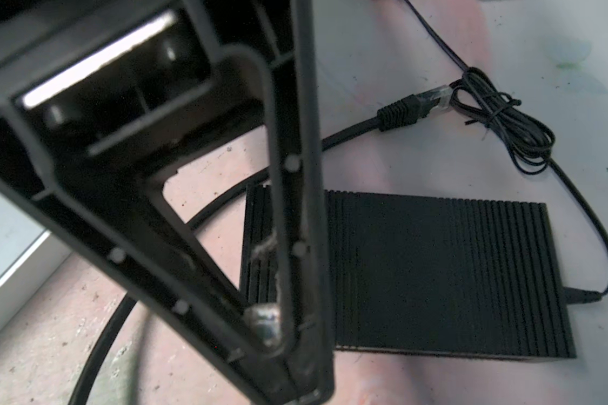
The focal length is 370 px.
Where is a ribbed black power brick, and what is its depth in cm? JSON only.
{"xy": [444, 268], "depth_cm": 16.4}
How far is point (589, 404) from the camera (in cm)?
17.1
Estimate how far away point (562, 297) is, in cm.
16.0
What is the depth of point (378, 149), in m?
0.211
